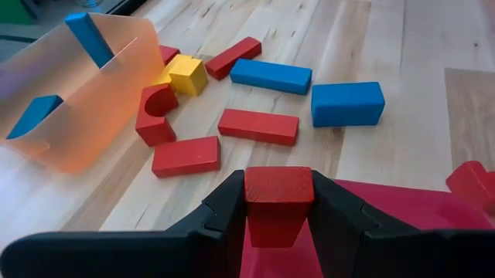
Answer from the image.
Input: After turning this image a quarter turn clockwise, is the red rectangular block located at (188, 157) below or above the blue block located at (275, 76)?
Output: above
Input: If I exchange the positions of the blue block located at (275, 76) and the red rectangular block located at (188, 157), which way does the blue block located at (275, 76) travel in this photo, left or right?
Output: left
